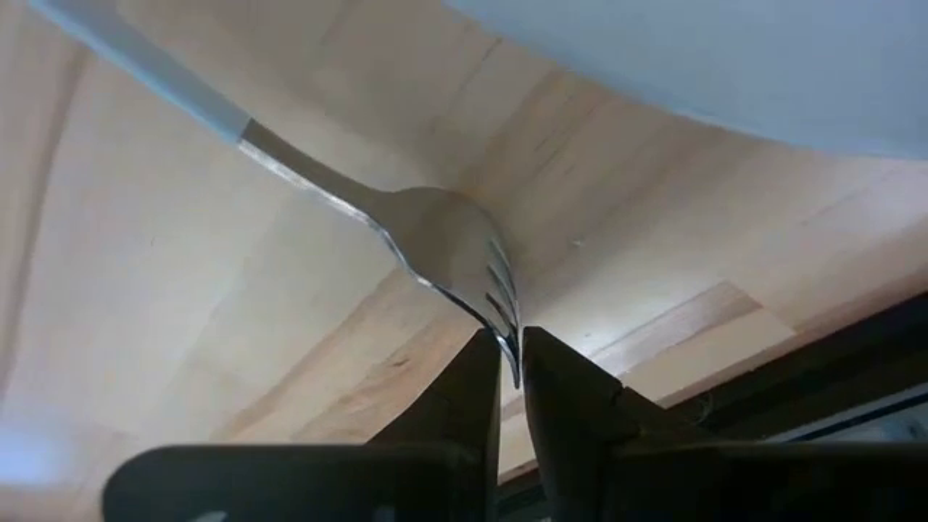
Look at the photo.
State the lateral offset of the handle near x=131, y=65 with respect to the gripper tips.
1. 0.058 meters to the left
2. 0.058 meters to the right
1. 0.058 meters to the left
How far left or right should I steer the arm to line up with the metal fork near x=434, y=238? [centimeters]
1.6 centimeters to the left.
